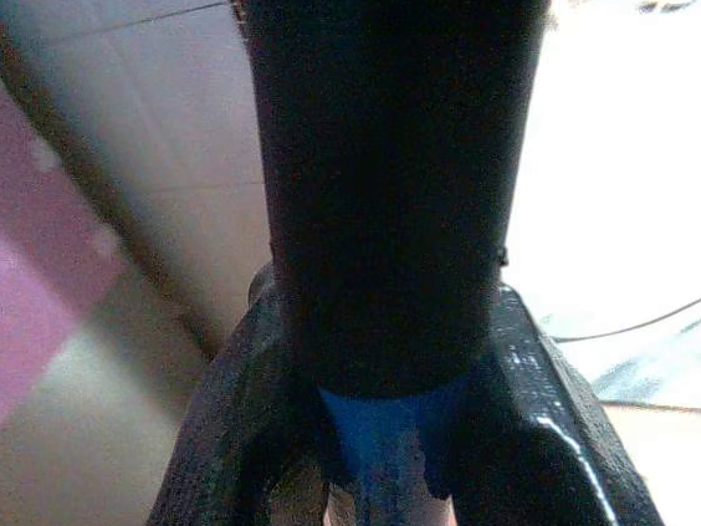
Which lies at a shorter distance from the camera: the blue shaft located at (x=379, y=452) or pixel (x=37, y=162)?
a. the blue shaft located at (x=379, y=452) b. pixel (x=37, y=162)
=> a. the blue shaft located at (x=379, y=452)
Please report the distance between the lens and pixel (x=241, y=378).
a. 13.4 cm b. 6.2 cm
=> b. 6.2 cm
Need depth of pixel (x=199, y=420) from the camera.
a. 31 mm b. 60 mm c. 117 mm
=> b. 60 mm
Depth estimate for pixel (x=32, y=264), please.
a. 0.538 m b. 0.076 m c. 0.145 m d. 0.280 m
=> a. 0.538 m
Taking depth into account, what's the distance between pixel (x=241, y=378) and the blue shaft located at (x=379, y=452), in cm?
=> 2.0 cm
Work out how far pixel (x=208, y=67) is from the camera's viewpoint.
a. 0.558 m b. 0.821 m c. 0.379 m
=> a. 0.558 m
